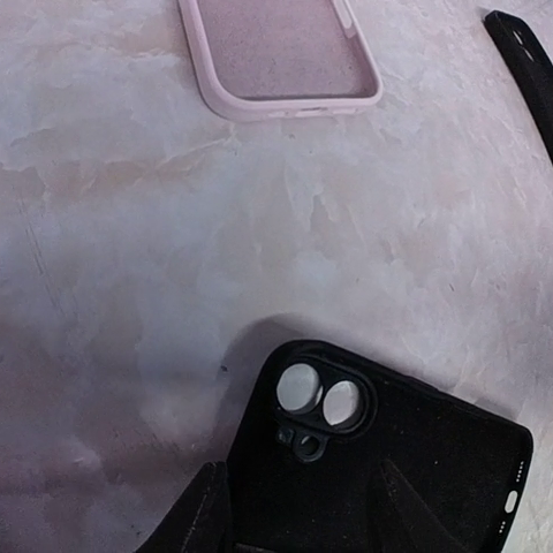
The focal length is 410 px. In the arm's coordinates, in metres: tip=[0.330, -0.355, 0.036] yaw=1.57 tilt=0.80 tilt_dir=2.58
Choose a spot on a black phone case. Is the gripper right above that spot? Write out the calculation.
Black phone case: pixel (297, 500)
Going straight down, the gripper lands at: (256, 457)
Offset right in the image ≈ 0.014 m
Offset up in the image ≈ -0.017 m
Image right, in the arm's axes = (cos(yaw), sin(yaw)) = (cos(1.57), sin(1.57)) = (0.001, 1.000)
Image up, in the arm's axes = (-sin(yaw), cos(yaw)) = (-1.000, 0.001)
Move = offset right · image right + offset up · image up = 0.014 · (0.001, 1.000) + (-0.017) · (-1.000, 0.001) = (0.017, 0.014) m
Goal = tip + move = (0.330, -0.355) + (0.017, 0.014) = (0.347, -0.341) m
Length of the move = √(0.017² + 0.014²) = 0.022 m
Lined up (within 0.02 m)? 0.022 ≥ 0.02, so no
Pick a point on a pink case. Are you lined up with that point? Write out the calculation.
Pink case: pixel (272, 58)
Going straight down, the gripper lands at: (256, 457)
Offset right in the image ≈ 0.004 m
Offset up in the image ≈ 0.142 m
Image right, in the arm's axes = (cos(yaw), sin(yaw)) = (cos(1.57), sin(1.57)) = (0.001, 1.000)
Image up, in the arm's axes = (-sin(yaw), cos(yaw)) = (-1.000, 0.001)
Move = offset right · image right + offset up · image up = 0.004 · (0.001, 1.000) + 0.142 · (-1.000, 0.001) = (-0.142, 0.004) m
Goal = tip + move = (0.330, -0.355) + (-0.142, 0.004) = (0.188, -0.351) m
Length of the move = √((-0.142)² + 0.004²) = 0.142 m
Lined up (within 0.02 m)? 0.142 ≥ 0.02, so no
